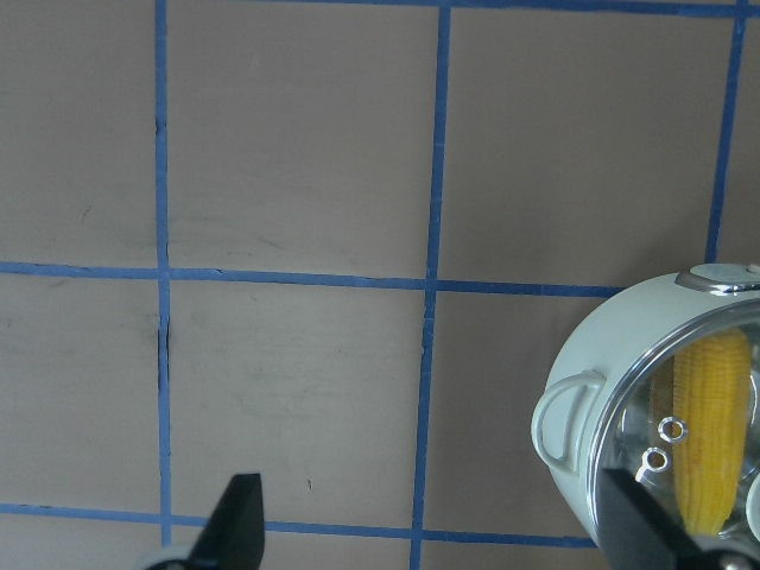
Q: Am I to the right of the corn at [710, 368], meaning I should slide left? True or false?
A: False
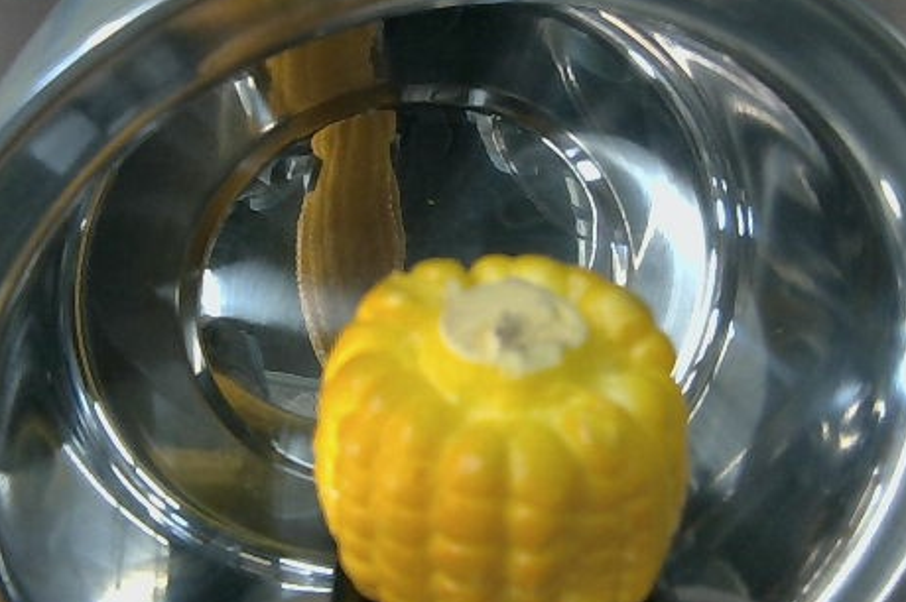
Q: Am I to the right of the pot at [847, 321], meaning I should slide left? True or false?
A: False
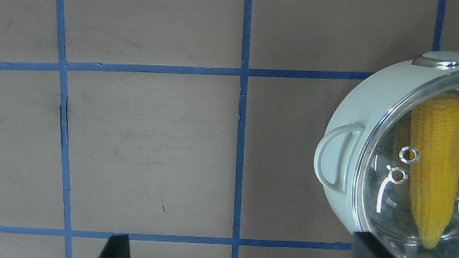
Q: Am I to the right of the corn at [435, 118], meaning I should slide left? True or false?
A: False
